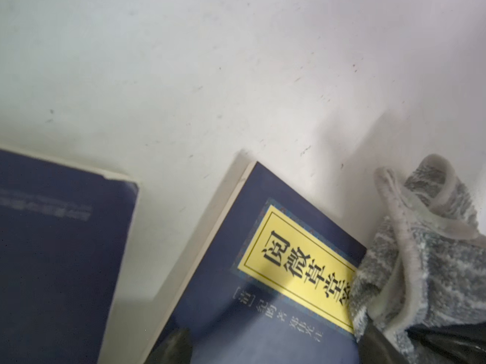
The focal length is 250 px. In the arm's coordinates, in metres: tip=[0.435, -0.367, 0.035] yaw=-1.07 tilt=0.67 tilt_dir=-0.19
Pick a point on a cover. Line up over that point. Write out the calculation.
Cover: pixel (225, 294)
Where the gripper would land: (254, 313)
Offset right in the picture ~ -0.014 m
Offset up in the picture ~ 0.010 m
Picture right, in the arm's axes = (cos(yaw), sin(yaw)) = (cos(-1.07), sin(-1.07)) = (0.480, -0.877)
Picture up, in the arm's axes = (-sin(yaw), cos(yaw)) = (0.877, 0.480)
Move = offset right * picture right + offset up * picture up = -0.014 * (0.480, -0.877) + 0.010 * (0.877, 0.480) = (0.002, 0.017) m
Goal = tip + move = (0.435, -0.367) + (0.002, 0.017) = (0.437, -0.350) m
Distance to move = sqrt(0.002**2 + 0.017**2) = 0.017 m
Lined up to begin with (within 0.02 m)? 0.017 < 0.02, so yes
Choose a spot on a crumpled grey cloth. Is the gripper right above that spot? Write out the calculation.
Crumpled grey cloth: pixel (445, 267)
Where the gripper would land: (254, 313)
Offset right in the picture ~ 0.091 m
Offset up in the picture ~ 0.017 m
Picture right, in the arm's axes = (cos(yaw), sin(yaw)) = (cos(-1.07), sin(-1.07)) = (0.480, -0.877)
Picture up, in the arm's axes = (-sin(yaw), cos(yaw)) = (0.877, 0.480)
Move = offset right * picture right + offset up * picture up = 0.091 * (0.480, -0.877) + 0.017 * (0.877, 0.480) = (0.059, -0.072) m
Goal = tip + move = (0.435, -0.367) + (0.059, -0.072) = (0.494, -0.439) m
Distance to move = sqrt(0.059**2 + (-0.072)**2) = 0.093 m
Lined up (within 0.02 m)? 0.093 >= 0.02, so no
